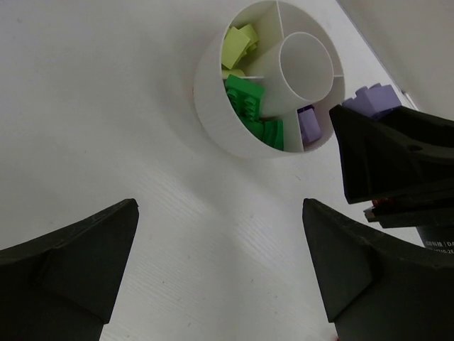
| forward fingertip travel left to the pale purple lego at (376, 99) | 0.096 m |
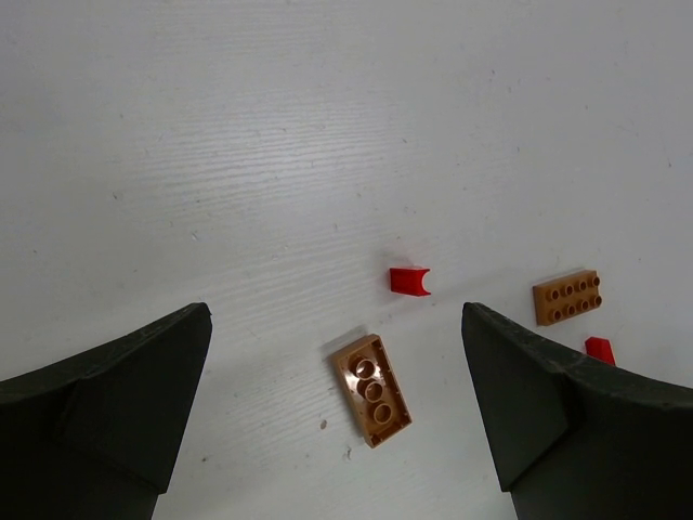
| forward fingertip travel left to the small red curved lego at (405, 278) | 0.077 m |
